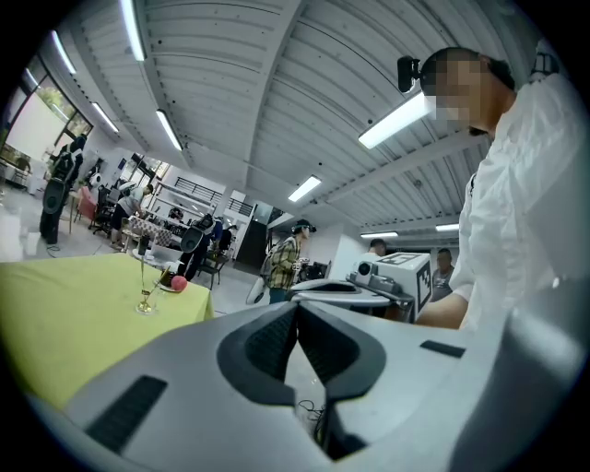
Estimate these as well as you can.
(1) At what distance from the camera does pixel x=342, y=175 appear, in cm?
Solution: 220.2 cm
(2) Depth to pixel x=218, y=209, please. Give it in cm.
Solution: 339.3 cm
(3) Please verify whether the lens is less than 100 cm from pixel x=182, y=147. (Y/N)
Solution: N
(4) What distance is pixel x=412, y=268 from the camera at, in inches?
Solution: 4.7 in
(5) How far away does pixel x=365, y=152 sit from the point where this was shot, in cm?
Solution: 159.6 cm
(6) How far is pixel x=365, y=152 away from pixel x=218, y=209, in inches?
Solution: 137.4 in
